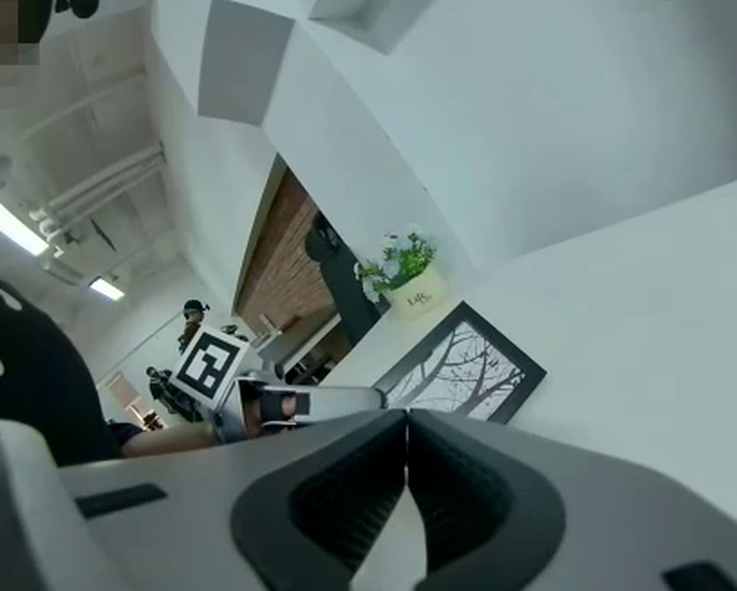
Compared with the surface at [275, 217], is the surface at [400, 347] closer to the camera? True or false?
true
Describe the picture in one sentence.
A gripper camera looks over a white surface with a potted plant and a framed tree picture, with another device bearing a square marker and people in a room behind.
Tell which is farther away: the surface at [326, 414] or the pot at [414, 300].
the pot at [414, 300]
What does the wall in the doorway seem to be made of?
It seems to be made of brick.
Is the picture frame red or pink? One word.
Black
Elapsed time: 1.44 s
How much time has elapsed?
1.44 s
